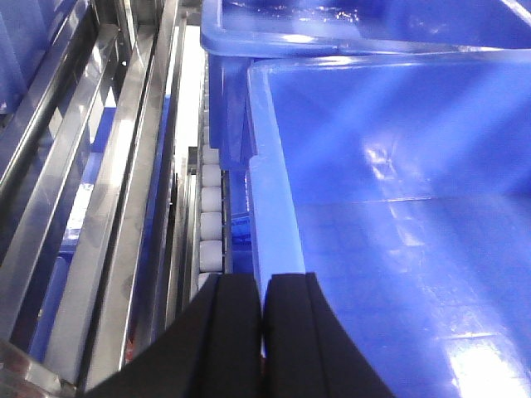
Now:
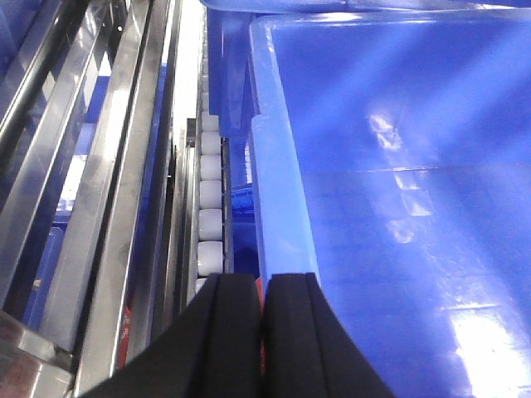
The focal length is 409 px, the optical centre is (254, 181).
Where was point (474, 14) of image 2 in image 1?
[458, 56]
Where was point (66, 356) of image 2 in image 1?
[71, 388]
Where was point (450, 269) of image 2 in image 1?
[443, 299]
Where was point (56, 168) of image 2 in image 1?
[63, 200]
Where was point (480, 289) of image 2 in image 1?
[474, 319]
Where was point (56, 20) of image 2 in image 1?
[65, 58]
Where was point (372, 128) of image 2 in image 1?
[365, 161]
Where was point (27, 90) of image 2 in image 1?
[36, 126]
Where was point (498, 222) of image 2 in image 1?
[489, 252]
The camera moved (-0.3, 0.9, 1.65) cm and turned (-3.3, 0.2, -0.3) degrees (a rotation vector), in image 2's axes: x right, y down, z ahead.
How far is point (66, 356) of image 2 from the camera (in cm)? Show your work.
Match in image 1: (71, 388)
Lens distortion: small
With the camera's turn undone = (71, 388) rotated by (3.3, -0.2, 0.3) degrees = (73, 359)
Parallax in x = 73 − 66 = 7 px, too small to triangulate
Depth by eye ≈ 29.3 cm
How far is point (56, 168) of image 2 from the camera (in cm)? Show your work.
Match in image 1: (63, 200)
Lens distortion: small
With the camera's turn undone = (63, 200) rotated by (3.3, -0.2, 0.3) degrees = (61, 175)
Parallax in y = 175 − 168 = 7 px, too small to triangulate
Depth by eye ≈ 41.1 cm
